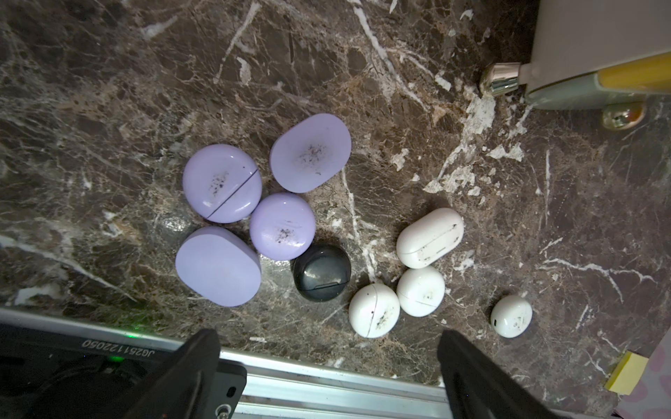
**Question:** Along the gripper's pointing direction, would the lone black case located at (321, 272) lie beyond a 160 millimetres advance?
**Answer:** nope

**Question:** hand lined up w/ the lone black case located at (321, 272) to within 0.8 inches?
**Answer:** nope

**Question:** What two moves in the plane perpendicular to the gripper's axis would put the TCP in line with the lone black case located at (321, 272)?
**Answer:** left 5 millimetres and down 39 millimetres

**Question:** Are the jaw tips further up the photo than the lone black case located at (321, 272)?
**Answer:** nope

